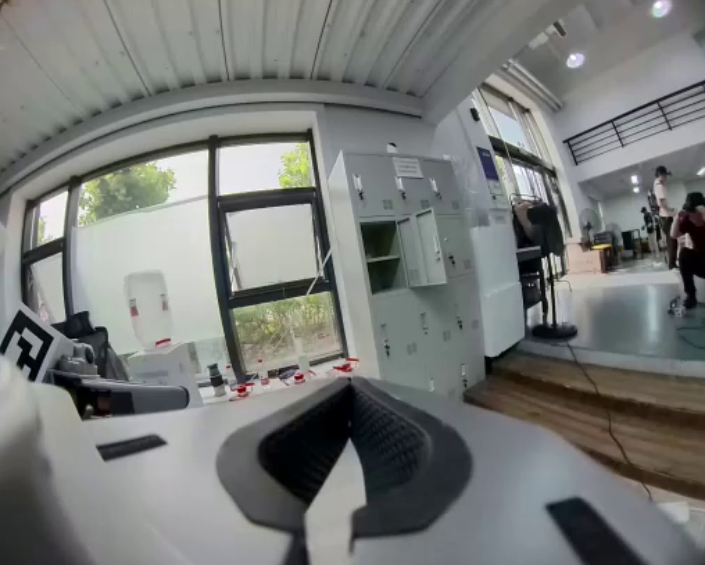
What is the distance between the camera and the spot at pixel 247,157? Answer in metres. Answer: Approx. 1.672 metres.
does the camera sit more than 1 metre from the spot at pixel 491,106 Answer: Yes.
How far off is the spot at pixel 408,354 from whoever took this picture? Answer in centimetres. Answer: Approx. 122.1 centimetres.
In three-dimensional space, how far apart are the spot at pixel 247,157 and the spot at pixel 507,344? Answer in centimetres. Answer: Approx. 280.6 centimetres.
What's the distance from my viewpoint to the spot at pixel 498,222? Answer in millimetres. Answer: Approx. 2168 millimetres.
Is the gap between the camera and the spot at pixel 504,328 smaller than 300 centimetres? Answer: Yes.
